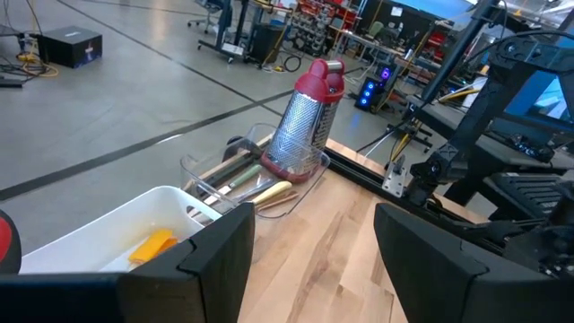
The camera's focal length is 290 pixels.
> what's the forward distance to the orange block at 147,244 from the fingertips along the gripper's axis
22.9 cm
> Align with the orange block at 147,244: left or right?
left
